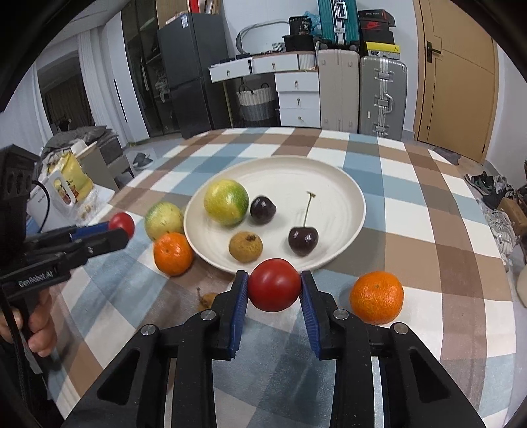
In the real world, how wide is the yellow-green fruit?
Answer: 4.7 cm
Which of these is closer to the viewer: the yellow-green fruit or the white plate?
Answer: the yellow-green fruit
